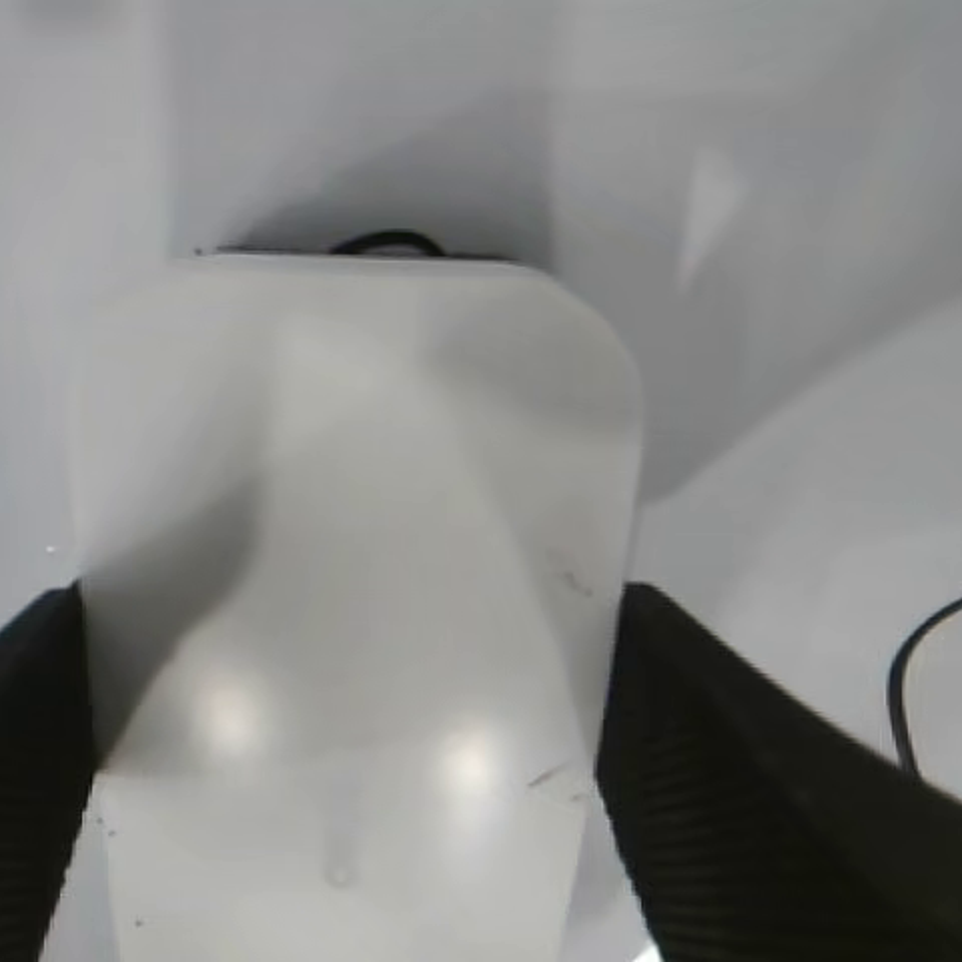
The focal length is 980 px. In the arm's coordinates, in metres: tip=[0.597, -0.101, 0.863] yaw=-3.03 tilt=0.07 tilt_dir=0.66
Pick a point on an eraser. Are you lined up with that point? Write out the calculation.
Eraser: at (357, 600)
Where the gripper would land: (343, 651)
Offset right in the picture ≈ 0.001 m
Offset up in the picture ≈ 0.013 m
Picture right, in the arm's axes = (cos(yaw), sin(yaw)) = (cos(-3.03), sin(-3.03)) = (-0.994, -0.111)
Picture up, in the arm's axes = (-sin(yaw), cos(yaw)) = (0.111, -0.994)
Move = offset right * picture right + offset up * picture up = 0.001 * (-0.994, -0.111) + 0.013 * (0.111, -0.994) = (0.000, -0.013) m
Goal = tip + move = (0.597, -0.101) + (0.000, -0.013) = (0.597, -0.114) m
Distance to move = sqrt(0.000^2 + (-0.013)^2) = 0.013 m
Lined up (within 0.02 m)? 0.013 < 0.02, so yes
